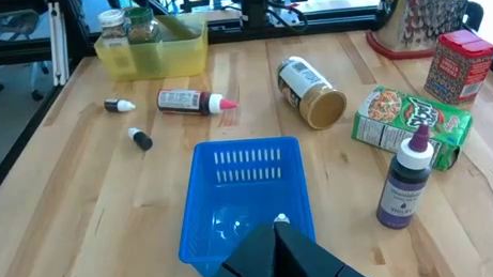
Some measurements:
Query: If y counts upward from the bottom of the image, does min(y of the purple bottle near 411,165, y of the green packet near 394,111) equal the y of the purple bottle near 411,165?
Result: Yes
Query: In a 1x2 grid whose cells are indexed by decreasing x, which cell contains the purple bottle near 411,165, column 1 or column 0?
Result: Column 0
